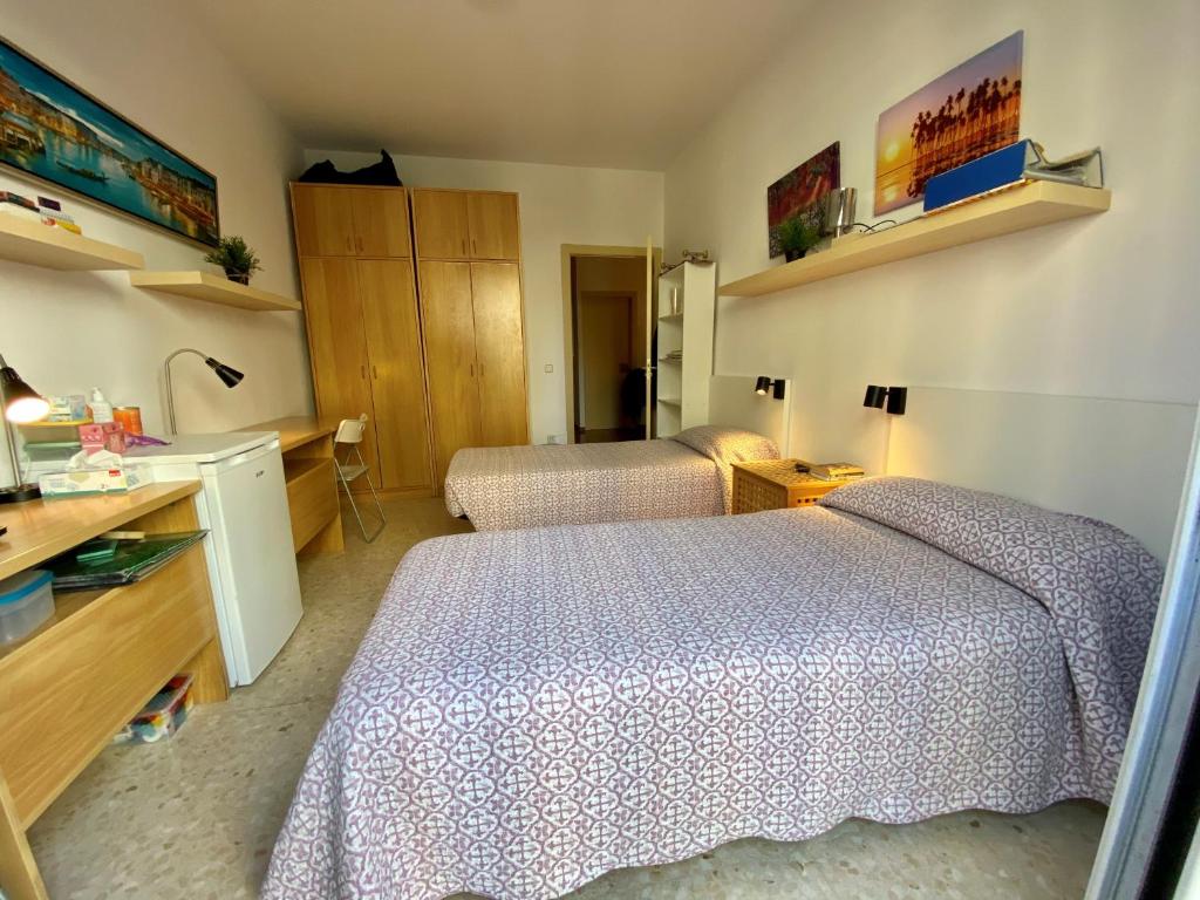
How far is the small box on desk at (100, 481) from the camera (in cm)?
134.9
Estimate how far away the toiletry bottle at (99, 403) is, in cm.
154.5
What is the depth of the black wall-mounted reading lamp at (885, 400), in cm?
187.2
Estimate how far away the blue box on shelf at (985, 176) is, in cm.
130.1
